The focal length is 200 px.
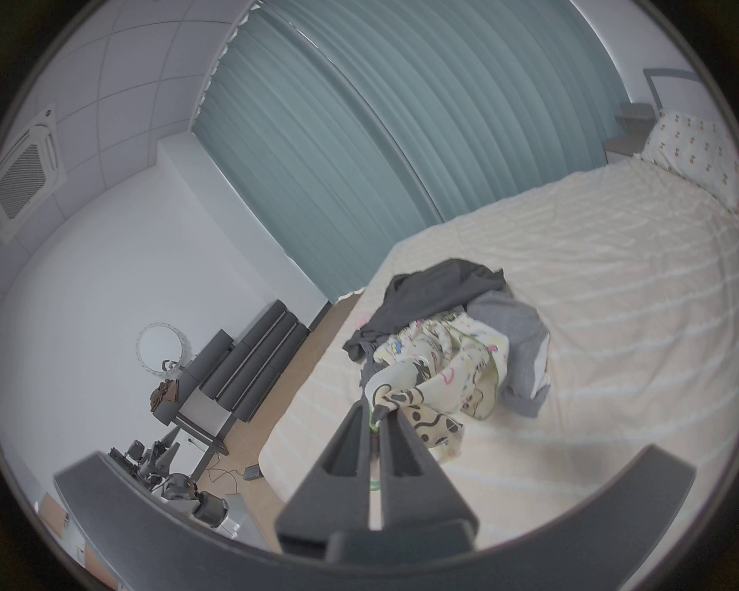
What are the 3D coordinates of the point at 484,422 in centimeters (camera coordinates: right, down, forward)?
(20.8, 22.7, 28.9)

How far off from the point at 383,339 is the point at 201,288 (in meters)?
2.174

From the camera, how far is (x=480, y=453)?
0.248m

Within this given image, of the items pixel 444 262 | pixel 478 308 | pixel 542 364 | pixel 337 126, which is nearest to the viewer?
pixel 542 364

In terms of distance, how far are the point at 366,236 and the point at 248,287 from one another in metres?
1.520

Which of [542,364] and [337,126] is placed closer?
[542,364]

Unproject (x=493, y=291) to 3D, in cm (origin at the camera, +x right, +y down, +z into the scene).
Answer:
(28.1, -1.0, 40.5)

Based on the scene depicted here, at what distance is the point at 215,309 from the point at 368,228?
5.917 feet

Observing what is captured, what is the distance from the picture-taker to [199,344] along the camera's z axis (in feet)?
5.257

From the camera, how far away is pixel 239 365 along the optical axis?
160.7 centimetres

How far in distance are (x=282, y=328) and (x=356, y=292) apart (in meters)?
0.934

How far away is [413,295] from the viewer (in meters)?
0.545

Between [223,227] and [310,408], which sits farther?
[223,227]

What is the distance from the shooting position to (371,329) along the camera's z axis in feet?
1.922

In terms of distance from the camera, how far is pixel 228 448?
134.5cm

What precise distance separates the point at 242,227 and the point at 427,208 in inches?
73.90

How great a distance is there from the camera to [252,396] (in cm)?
157.9

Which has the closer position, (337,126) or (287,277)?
(337,126)

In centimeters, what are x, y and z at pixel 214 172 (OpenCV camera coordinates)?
(-175.3, -140.3, 167.5)

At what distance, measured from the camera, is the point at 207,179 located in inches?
63.15

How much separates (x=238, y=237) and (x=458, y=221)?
2063 millimetres

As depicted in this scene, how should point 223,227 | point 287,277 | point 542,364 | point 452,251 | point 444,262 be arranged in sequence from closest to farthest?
point 542,364
point 444,262
point 452,251
point 223,227
point 287,277

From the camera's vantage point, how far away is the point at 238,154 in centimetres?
153.9
